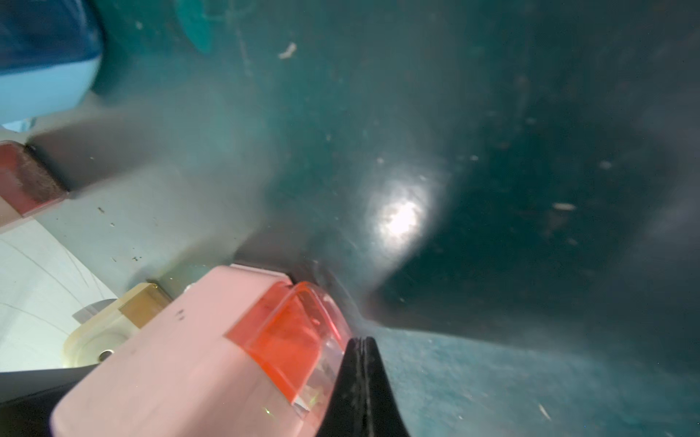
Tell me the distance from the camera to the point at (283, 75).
0.063 m
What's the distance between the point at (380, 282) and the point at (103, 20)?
0.126 m
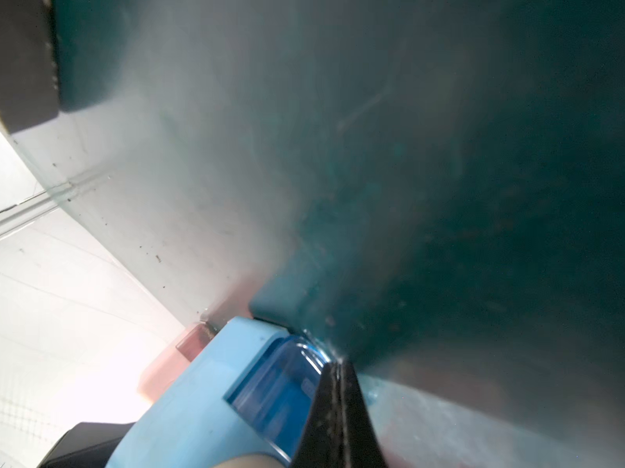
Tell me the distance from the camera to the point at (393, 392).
0.084 m
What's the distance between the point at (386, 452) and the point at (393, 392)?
0.080 m
